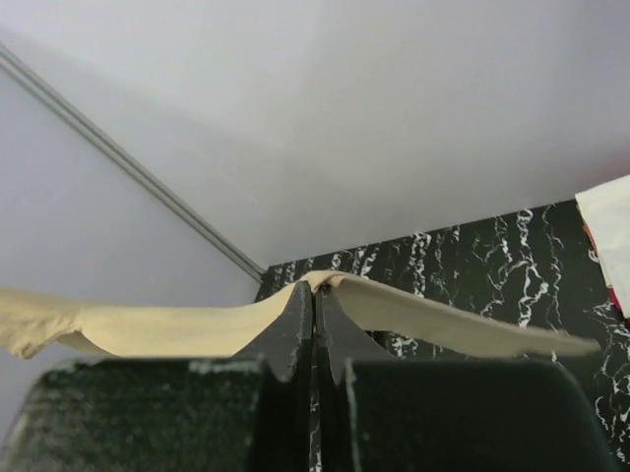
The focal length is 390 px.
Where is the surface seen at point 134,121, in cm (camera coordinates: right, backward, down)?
(-39.8, -82.4, -25.6)

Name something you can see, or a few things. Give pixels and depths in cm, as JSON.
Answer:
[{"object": "white t-shirt", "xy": [608, 211], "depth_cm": 57.2}]

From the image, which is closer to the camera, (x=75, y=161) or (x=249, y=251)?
(x=75, y=161)

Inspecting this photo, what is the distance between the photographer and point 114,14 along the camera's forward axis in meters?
0.632

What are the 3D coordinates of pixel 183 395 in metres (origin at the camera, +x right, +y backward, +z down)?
(-0.011, -0.032, 0.013)

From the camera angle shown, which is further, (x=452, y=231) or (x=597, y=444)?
(x=452, y=231)

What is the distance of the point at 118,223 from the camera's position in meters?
0.906

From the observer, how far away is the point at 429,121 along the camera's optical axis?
2.128 feet

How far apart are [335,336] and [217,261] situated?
1.058 m

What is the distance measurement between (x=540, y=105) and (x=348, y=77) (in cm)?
29.7

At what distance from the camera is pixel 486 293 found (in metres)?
0.681

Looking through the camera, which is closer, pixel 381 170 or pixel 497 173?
pixel 497 173

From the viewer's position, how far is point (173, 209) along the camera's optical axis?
101.6 centimetres

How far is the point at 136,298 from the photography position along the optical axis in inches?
35.83

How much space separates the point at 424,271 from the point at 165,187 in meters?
0.672

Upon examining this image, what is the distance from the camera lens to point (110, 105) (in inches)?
31.65

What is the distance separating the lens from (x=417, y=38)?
54.6 centimetres

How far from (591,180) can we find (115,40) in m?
0.866
